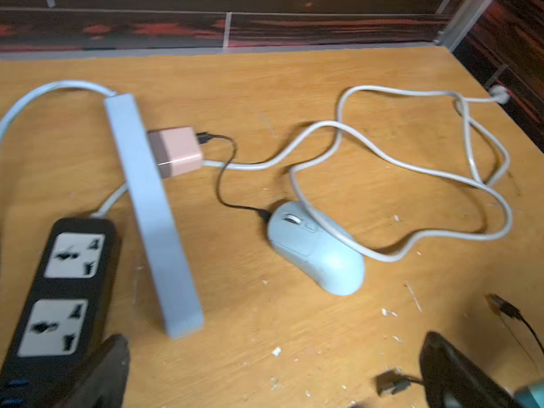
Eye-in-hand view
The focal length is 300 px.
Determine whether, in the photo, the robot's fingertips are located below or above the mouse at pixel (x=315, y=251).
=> below
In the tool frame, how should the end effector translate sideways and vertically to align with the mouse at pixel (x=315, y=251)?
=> 4.4 centimetres right and 9.4 centimetres down
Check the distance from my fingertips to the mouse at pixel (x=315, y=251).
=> 18.8 centimetres
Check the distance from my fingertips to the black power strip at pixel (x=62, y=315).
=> 19.3 centimetres
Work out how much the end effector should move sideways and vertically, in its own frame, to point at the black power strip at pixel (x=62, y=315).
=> 14.8 centimetres left and 9.0 centimetres down
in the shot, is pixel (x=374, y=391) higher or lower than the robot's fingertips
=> lower
